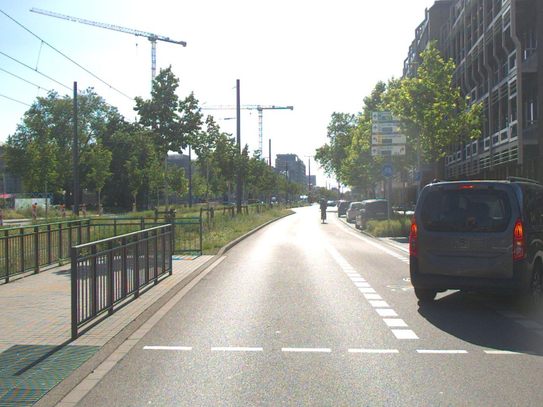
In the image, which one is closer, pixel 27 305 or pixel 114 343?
pixel 114 343

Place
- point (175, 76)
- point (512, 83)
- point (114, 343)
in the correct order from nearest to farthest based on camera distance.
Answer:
point (114, 343) < point (175, 76) < point (512, 83)

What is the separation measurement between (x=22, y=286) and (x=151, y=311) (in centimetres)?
386

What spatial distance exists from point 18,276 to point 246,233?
15.3m

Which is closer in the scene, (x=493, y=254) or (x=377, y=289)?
(x=493, y=254)

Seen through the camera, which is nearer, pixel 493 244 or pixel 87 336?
pixel 87 336

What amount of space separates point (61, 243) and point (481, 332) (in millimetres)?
10321

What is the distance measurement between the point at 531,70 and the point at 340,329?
33265mm

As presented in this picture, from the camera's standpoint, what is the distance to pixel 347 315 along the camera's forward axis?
8549mm

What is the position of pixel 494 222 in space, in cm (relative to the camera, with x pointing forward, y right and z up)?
(850, 303, -25)

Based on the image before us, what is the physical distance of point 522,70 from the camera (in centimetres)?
3622

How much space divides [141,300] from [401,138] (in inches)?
974

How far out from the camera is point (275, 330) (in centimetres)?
737

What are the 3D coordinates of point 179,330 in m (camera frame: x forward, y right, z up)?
(7.28, -1.05, -1.39)

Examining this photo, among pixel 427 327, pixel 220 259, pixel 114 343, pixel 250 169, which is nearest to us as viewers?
pixel 114 343

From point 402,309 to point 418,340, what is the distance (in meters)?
1.92

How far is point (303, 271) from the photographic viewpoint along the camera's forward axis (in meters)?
13.2

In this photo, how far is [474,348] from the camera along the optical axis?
21.4ft

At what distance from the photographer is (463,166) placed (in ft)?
200

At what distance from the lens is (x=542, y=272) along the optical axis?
9.04 metres

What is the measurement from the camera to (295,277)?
12188 mm

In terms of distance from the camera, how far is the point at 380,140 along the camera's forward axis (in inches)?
1275

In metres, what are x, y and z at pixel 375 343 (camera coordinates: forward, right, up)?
(6.70, 1.11, -1.42)
